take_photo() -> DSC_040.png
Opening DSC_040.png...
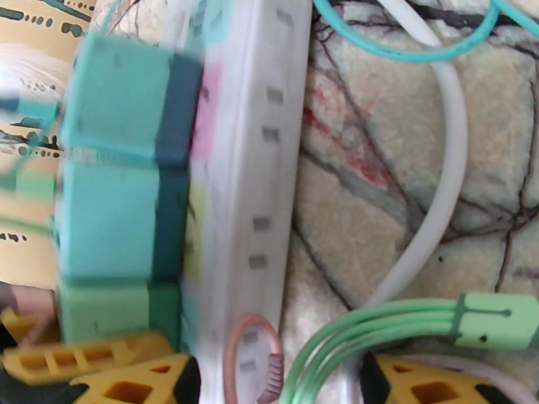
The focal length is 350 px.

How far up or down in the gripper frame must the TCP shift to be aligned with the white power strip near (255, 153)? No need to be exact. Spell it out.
up: forty-one millimetres
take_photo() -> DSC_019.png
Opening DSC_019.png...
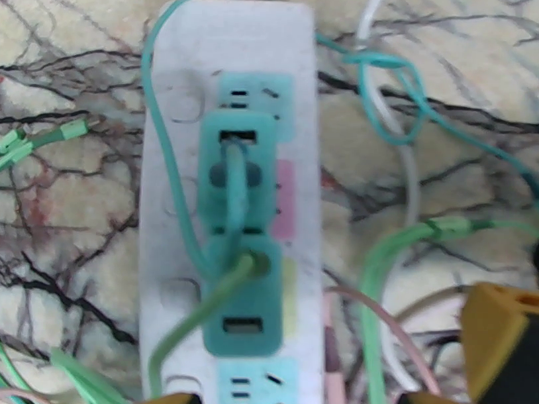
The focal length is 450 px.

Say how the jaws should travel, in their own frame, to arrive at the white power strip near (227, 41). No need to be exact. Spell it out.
left: twenty-four millimetres; up: fifty-seven millimetres; forward: one hundred fifty-one millimetres
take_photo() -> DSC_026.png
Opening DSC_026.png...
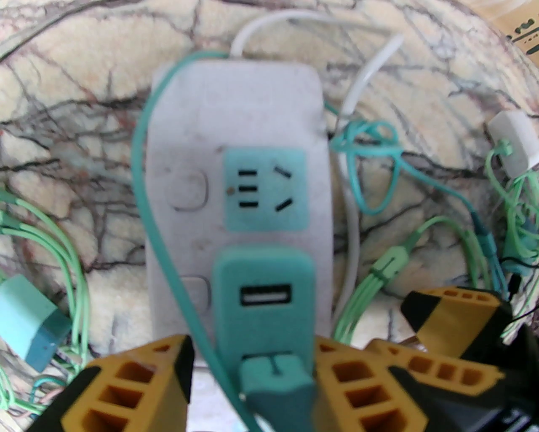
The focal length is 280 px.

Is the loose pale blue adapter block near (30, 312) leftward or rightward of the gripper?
left
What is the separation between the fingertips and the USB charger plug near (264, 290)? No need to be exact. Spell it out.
thirty-eight millimetres
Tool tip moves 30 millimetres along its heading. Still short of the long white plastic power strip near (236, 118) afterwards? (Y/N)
Y
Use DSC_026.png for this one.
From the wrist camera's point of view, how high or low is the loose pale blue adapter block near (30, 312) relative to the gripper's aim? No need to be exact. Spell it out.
down: ten millimetres
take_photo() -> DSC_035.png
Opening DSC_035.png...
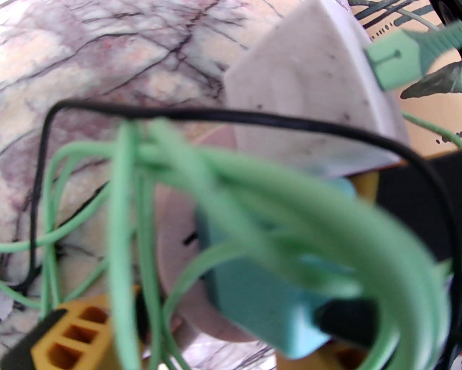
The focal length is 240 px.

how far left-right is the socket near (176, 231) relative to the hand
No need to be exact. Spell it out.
left: seven millimetres
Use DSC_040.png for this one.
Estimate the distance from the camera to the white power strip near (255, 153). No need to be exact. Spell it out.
one hundred eight millimetres
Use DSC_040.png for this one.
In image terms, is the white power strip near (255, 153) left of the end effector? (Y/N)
Y
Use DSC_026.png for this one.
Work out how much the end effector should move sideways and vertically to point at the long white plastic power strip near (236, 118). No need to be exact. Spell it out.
right: three millimetres; up: sixty-four millimetres
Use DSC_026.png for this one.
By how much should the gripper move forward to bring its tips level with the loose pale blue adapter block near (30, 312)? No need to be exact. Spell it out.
nine millimetres
